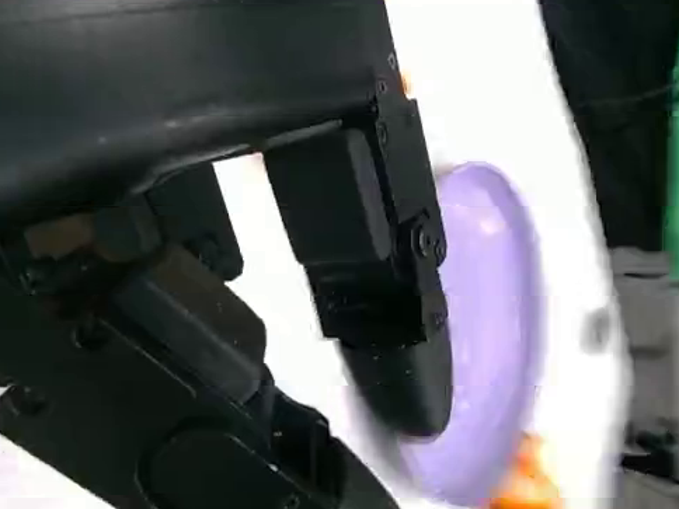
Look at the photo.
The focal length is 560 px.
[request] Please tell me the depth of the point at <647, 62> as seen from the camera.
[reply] About 65.0 cm
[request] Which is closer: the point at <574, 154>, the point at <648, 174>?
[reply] The point at <574, 154>
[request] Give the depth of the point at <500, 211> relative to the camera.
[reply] About 35.5 cm
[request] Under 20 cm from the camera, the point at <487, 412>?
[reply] No
